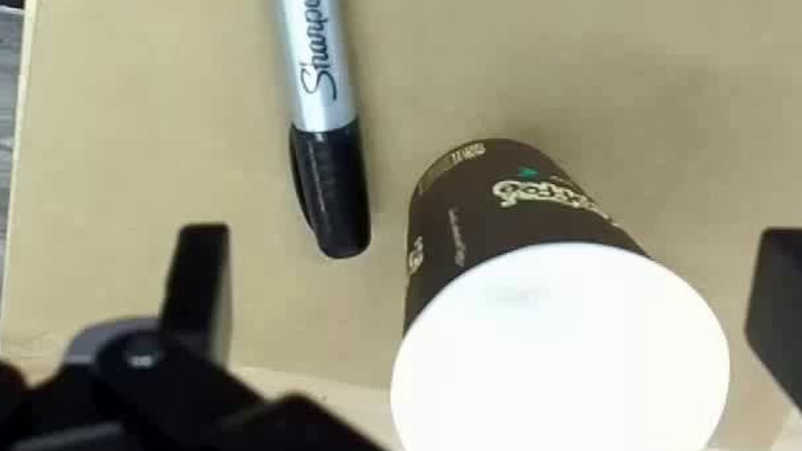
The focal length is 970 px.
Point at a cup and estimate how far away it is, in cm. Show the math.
Location: (562, 360)
Edges: (405, 313), (702, 298)
Size in pixels = √((702 − 405)² + (313 − 298)²) = 297 px
Real size ≈ 7.5 cm
Depth = focal length × real size ÷ size in pixels = 970 × 7.5 ÷ 297 = 24.5 cm
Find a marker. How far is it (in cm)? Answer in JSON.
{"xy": [327, 164], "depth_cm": 32.5}
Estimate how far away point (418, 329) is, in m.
0.252
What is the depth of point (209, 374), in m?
0.111
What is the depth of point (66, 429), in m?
0.110
